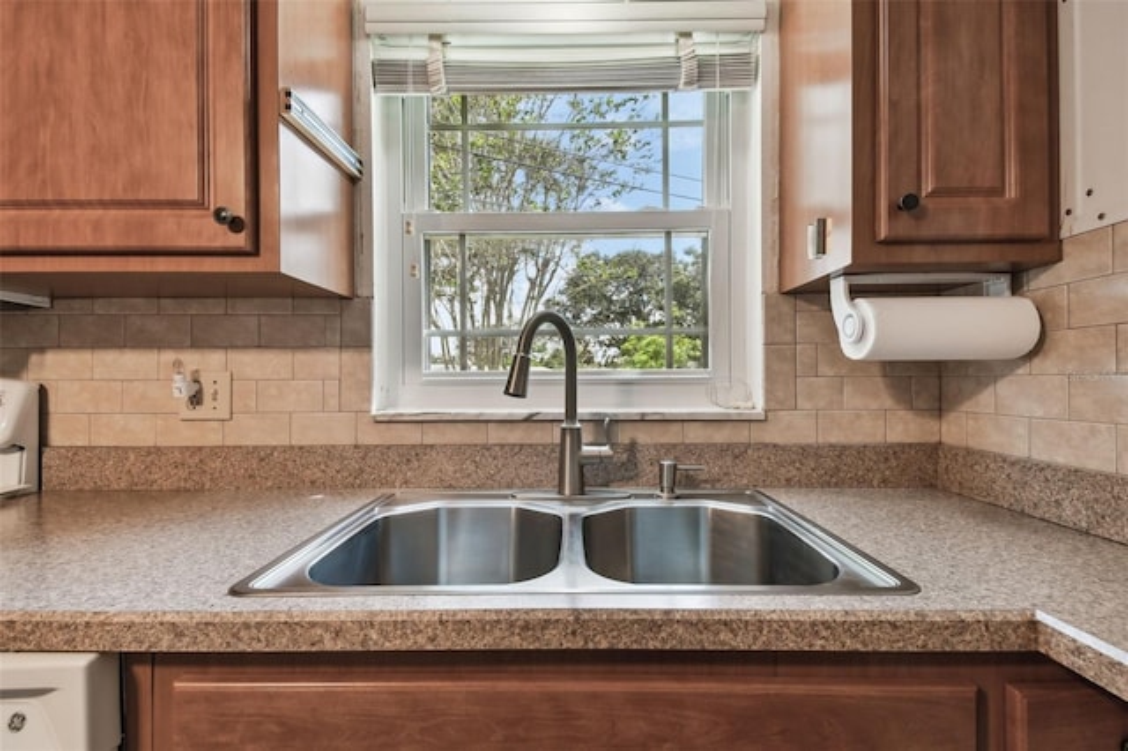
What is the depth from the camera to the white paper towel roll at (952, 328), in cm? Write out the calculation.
Edges: (838, 330), (1041, 328)
True size across the view: about 36.4 cm
Size in pixels = sqrt((1041 - 838)^2 + (330 - 328)^2) = 203 px
Focal length: about 580 px
Depth = focal length * true size / size in pixels = 580 * 36.4 / 203 = 104.0 cm
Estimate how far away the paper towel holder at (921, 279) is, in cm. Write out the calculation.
Edges: (829, 302), (1011, 294)
True size across the view: about 34.8 cm
Size in pixels = sqrt((1011 - 829)^2 + (302 - 294)^2) = 182 px
Depth = focal length * true size / size in pixels = 580 * 34.8 / 182 = 110.9 cm
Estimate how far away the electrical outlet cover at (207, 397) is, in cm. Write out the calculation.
Edges: (178, 400), (232, 400)
True size across the view: about 12.3 cm
Size in pixels = 232 - 178 = 54 px
Depth = focal length * true size / size in pixels = 580 * 12.3 / 54 = 132.1 cm
